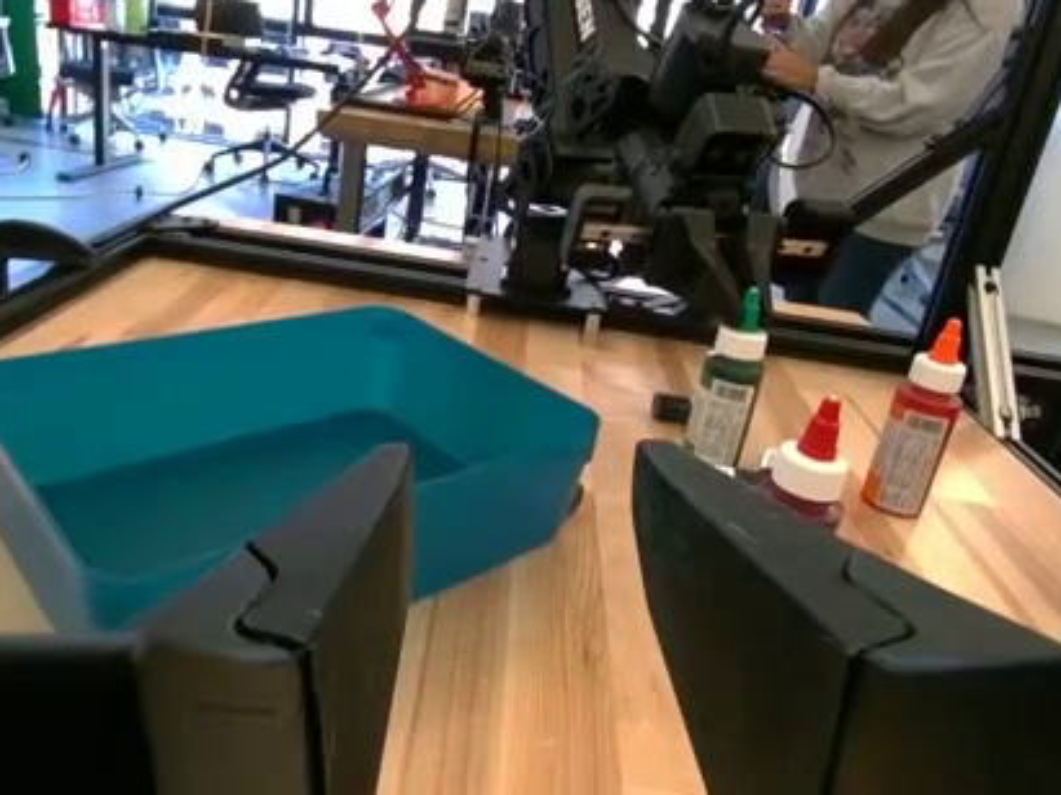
Guess the length of the red-orange bottle @ (925, 411).
4.6 inches.
Range to the red-orange bottle @ (925, 411)?
18.7 inches.
